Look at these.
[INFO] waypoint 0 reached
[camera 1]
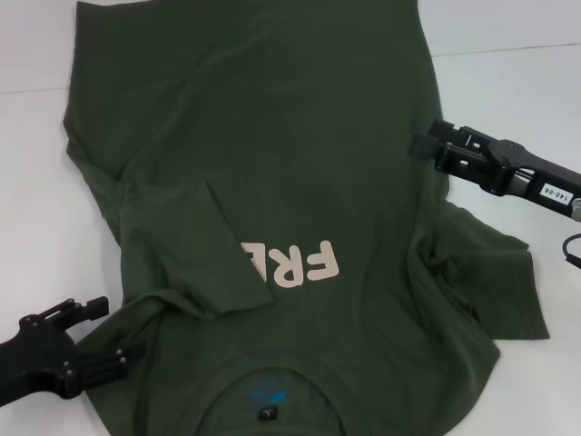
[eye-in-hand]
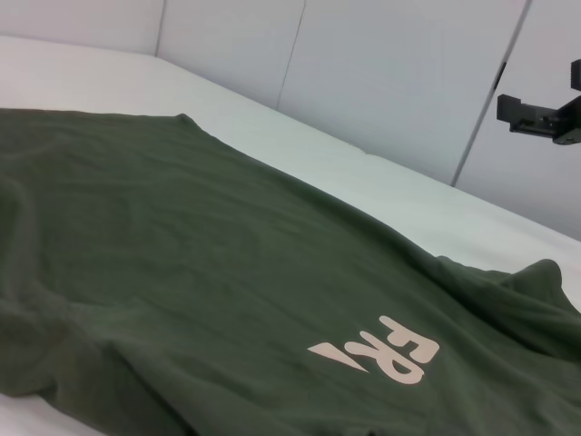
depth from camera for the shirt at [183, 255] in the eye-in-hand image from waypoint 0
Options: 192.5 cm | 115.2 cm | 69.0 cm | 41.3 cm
41.3 cm

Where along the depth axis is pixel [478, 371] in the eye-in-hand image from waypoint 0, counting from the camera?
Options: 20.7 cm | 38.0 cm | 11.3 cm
38.0 cm

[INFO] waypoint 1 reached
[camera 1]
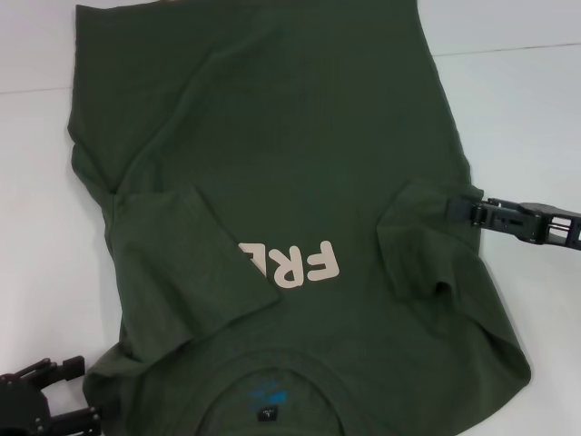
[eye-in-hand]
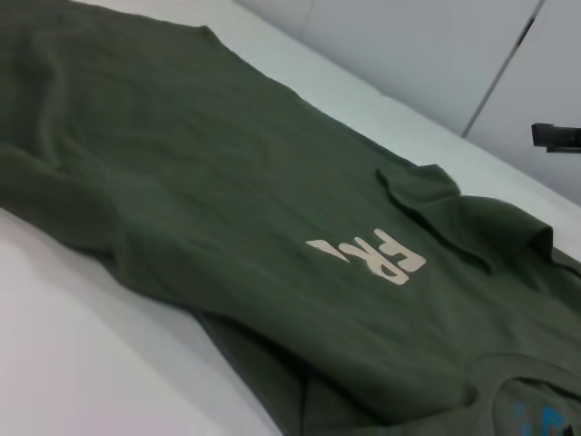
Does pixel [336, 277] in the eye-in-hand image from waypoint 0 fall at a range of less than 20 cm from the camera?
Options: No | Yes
No

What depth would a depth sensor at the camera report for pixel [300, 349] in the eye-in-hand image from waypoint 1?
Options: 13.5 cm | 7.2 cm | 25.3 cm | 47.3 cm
25.3 cm

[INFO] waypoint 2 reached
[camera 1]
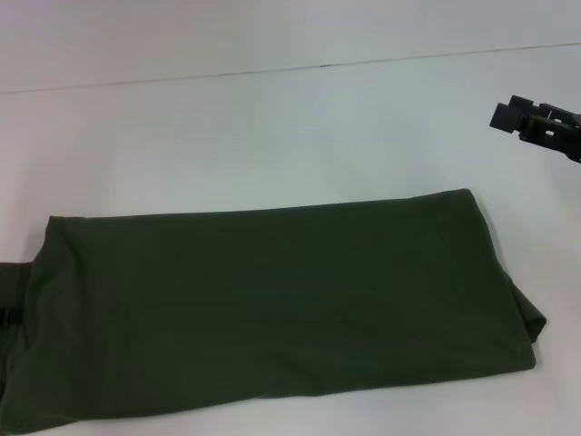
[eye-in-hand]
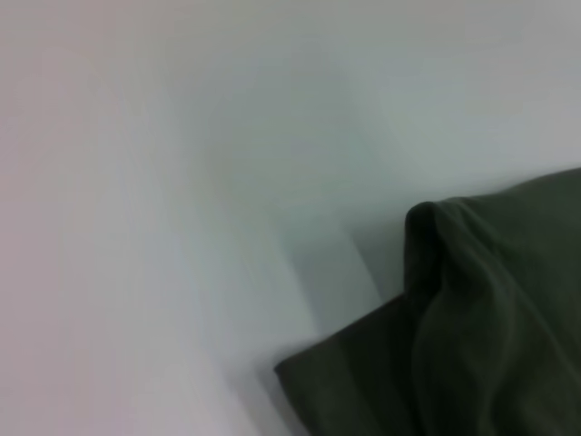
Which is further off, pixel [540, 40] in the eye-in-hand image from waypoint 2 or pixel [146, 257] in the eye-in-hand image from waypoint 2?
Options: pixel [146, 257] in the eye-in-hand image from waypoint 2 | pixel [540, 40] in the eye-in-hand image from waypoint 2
pixel [540, 40] in the eye-in-hand image from waypoint 2

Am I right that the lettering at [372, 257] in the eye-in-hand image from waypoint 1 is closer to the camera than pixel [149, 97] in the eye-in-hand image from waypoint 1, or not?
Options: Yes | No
Yes

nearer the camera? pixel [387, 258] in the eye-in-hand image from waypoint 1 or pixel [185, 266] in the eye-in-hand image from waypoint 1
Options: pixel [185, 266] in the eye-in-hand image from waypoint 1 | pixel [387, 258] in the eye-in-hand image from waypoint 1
pixel [185, 266] in the eye-in-hand image from waypoint 1

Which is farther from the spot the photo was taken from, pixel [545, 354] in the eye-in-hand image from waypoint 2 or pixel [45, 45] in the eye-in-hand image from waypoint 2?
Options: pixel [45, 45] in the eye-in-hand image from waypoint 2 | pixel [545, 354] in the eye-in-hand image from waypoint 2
pixel [45, 45] in the eye-in-hand image from waypoint 2

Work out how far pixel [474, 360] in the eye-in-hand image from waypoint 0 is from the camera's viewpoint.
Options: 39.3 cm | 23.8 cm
39.3 cm

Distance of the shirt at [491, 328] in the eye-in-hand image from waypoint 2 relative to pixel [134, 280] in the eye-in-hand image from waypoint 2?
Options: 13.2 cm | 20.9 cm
13.2 cm

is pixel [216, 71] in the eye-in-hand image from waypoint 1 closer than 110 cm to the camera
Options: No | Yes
Yes

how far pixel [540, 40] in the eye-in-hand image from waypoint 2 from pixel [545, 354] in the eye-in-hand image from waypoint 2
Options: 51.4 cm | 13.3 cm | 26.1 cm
26.1 cm

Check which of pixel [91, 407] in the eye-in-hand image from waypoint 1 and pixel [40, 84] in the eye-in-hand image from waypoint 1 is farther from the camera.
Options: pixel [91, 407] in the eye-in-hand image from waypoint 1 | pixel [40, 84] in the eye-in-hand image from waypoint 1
pixel [40, 84] in the eye-in-hand image from waypoint 1

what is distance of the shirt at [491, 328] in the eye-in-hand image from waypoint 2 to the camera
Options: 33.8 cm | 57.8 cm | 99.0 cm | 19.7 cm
19.7 cm

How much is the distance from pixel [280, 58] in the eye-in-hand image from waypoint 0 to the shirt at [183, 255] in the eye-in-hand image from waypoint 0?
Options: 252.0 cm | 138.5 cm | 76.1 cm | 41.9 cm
76.1 cm

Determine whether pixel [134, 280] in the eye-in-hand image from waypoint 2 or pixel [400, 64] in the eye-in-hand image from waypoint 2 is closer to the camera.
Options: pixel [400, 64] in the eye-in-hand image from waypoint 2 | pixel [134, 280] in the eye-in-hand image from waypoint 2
pixel [134, 280] in the eye-in-hand image from waypoint 2

